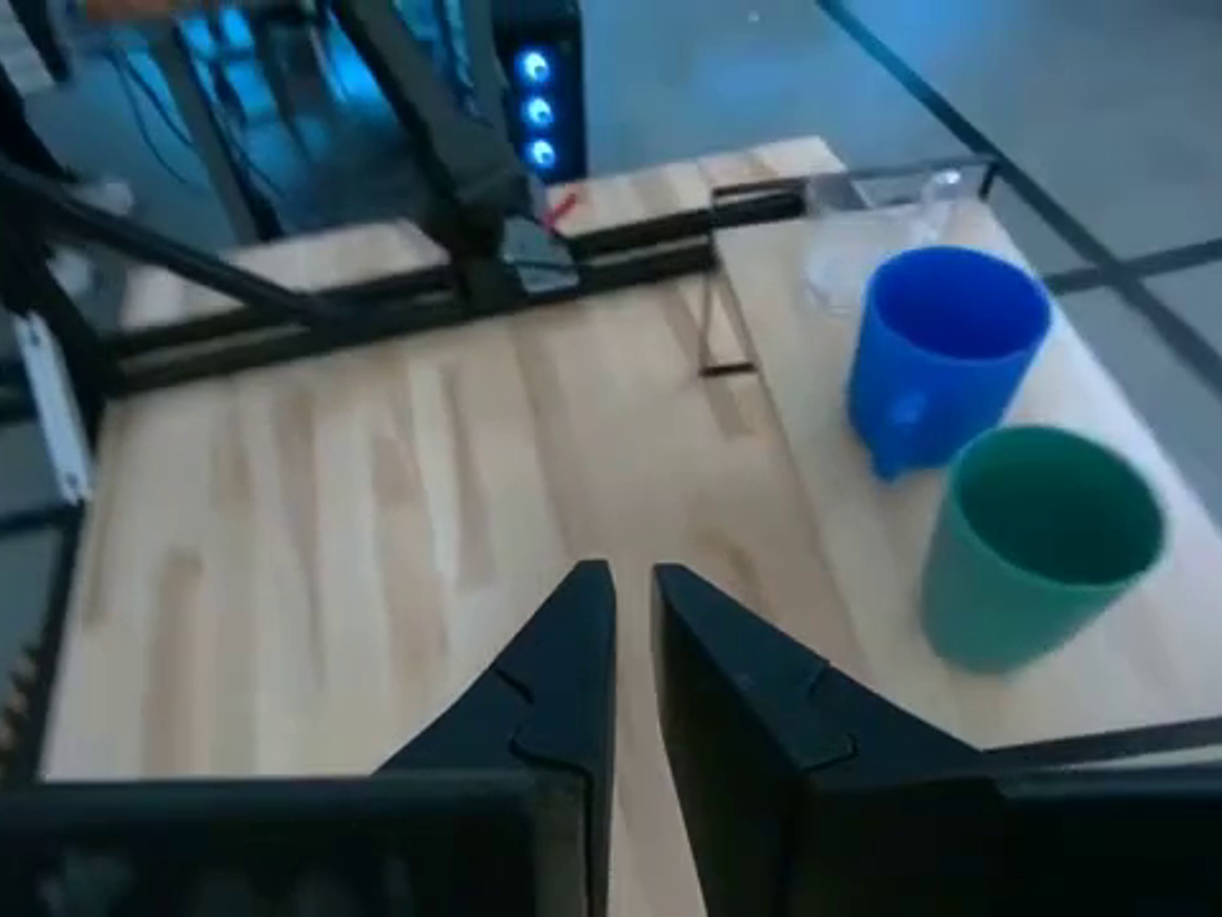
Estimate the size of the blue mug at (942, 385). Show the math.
Physical size ≈ 11.4 cm
Edges: (926, 468), (969, 250)
Size in pixels = √((969 - 926)² + (468 - 250)²) = 222 px
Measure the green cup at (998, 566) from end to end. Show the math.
Physical size ≈ 10.7 cm
Edges: (930, 635), (1110, 455)
Size in pixels = √((1110 - 930)² + (635 - 455)²) = 255 px
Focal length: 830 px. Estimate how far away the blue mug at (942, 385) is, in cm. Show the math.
Depth = focal length × physical size / size in pixels = 830 × 11.4 / 222 = 42.6 cm
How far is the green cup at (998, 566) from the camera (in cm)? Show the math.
Depth = focal length × physical size / size in pixels = 830 × 10.7 / 255 = 34.8 cm
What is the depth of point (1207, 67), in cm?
255.7
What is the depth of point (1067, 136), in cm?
237.8
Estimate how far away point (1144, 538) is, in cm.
30.9
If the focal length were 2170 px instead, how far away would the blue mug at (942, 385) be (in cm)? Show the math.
Depth = focal length × physical size / size in pixels = 2170 × 11.4 / 222 = 111.4 cm
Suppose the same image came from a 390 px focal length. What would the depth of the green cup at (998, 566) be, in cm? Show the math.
Depth = focal length × physical size / size in pixels = 390 × 10.7 / 255 = 16.4 cm
